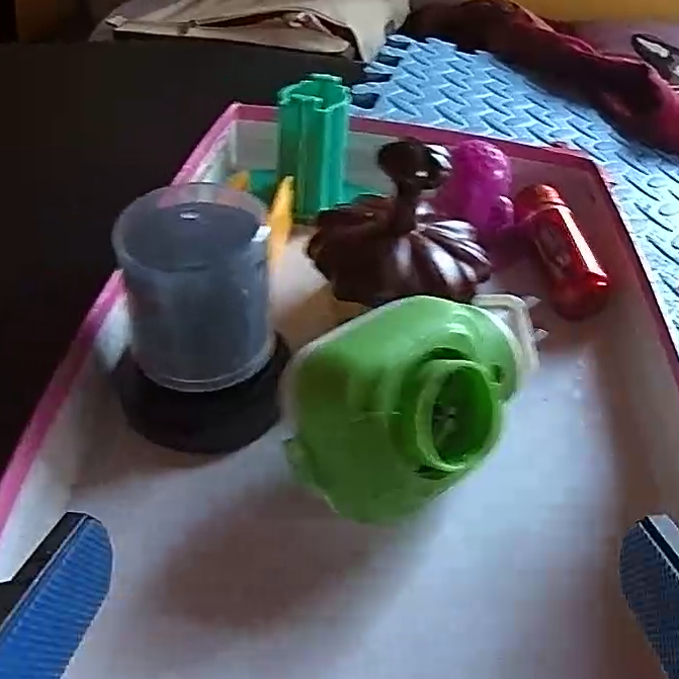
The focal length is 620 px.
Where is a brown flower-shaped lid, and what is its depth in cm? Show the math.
Position in the image: (376, 247)
Opposite edges: (316, 266), (440, 217)
Apparent span = √((440 − 316)² + (266 − 217)²) = 133 px
Real span ≈ 4.8 cm
Distance = focal length × real span ÷ apparent span = 620 × 4.8 ÷ 133 = 22.4 cm
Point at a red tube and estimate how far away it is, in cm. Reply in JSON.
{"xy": [579, 288], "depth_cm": 23.6}
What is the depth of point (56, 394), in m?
0.158
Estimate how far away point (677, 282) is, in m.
0.283
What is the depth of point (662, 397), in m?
0.199
